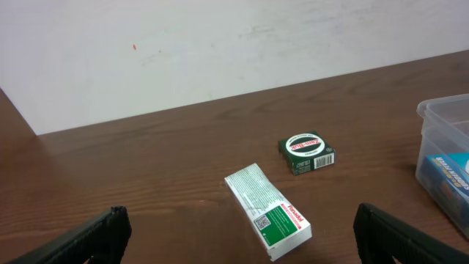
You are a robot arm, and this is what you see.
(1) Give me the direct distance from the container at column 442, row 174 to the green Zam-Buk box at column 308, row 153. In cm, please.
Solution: ~14.5 centimetres
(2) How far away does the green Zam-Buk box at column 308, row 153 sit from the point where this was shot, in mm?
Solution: About 335 millimetres from the camera.
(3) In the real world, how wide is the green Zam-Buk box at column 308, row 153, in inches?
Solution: That'd be about 2.5 inches.
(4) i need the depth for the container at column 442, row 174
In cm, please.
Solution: Depth: 24.6 centimetres.
